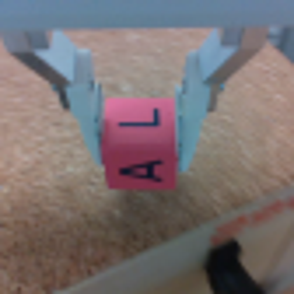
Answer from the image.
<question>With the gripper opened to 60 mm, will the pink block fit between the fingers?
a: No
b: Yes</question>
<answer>b</answer>
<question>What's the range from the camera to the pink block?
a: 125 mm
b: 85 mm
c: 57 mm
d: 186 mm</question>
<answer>d</answer>
